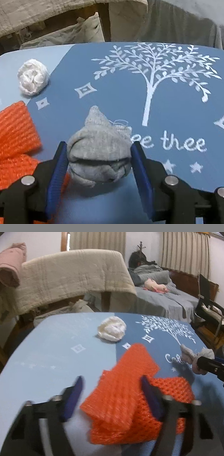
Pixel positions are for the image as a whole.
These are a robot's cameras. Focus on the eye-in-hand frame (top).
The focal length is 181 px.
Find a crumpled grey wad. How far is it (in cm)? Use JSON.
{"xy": [99, 157], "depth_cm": 11.1}
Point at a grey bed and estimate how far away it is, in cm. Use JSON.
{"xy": [217, 9], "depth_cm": 56.8}
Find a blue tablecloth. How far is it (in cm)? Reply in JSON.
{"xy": [188, 121], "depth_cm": 17.8}
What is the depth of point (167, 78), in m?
0.237
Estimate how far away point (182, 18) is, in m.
0.721
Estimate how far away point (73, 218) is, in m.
0.131
